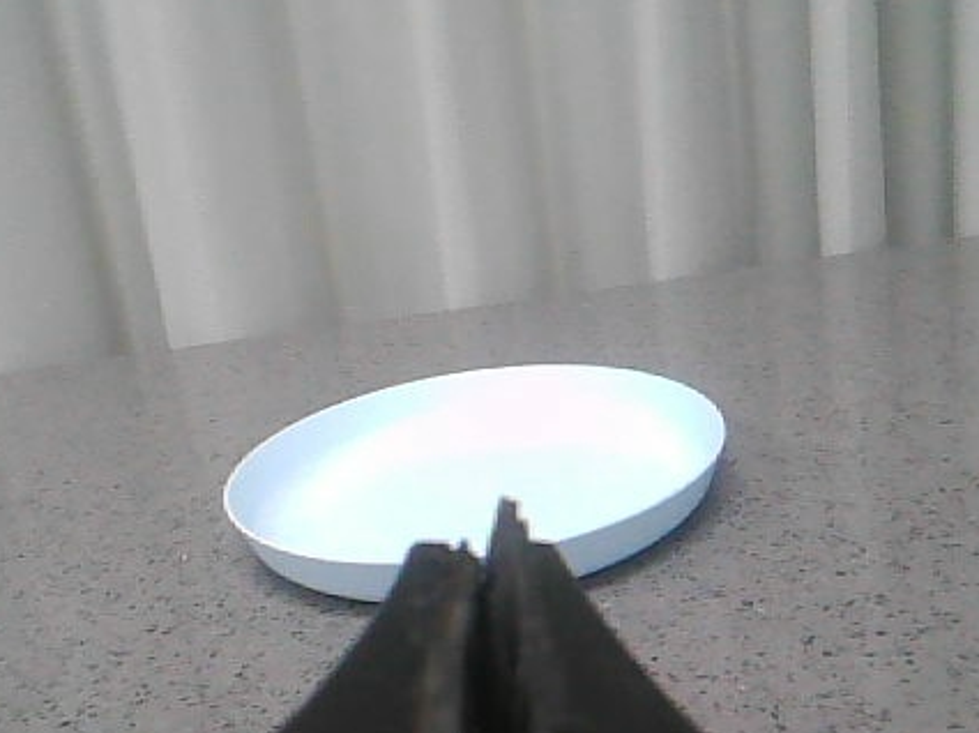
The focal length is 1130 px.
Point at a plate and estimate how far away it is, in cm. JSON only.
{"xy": [606, 452], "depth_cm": 44.9}
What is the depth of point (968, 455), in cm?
40.3
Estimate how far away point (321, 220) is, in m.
0.72
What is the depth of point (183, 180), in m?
0.68
